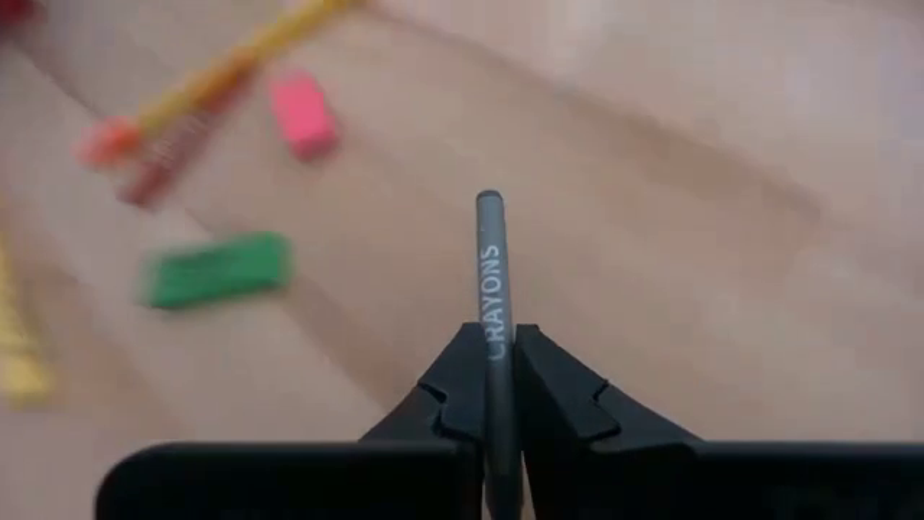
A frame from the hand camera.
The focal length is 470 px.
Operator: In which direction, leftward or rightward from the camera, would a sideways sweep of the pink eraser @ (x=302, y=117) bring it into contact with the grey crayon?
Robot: rightward
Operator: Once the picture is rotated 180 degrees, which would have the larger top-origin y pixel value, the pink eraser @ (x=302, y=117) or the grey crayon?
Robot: the pink eraser
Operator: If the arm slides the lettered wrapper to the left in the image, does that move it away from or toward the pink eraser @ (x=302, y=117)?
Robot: toward
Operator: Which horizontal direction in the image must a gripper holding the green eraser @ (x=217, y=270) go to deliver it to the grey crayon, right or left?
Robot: right
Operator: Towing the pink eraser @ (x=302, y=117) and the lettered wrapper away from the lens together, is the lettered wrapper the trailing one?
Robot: yes
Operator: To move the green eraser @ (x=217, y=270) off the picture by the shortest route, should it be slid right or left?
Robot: left
